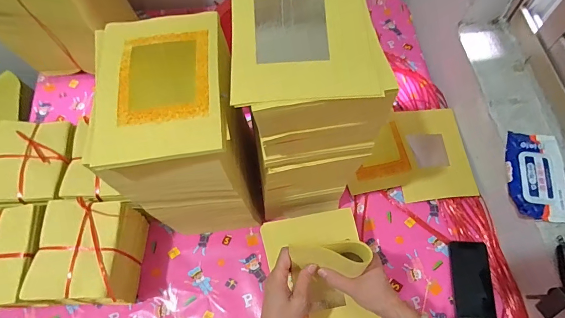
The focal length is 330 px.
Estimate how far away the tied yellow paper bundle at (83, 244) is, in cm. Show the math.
Edge pixels: (20, 301), (145, 217)
Real span ≈ 27.2 cm
Apparent span = √((145 - 20)² + (301 - 217)²) = 151 px
Depth = focal length × real span / apparent span = 330 × 27.2 / 151 = 59.4 cm
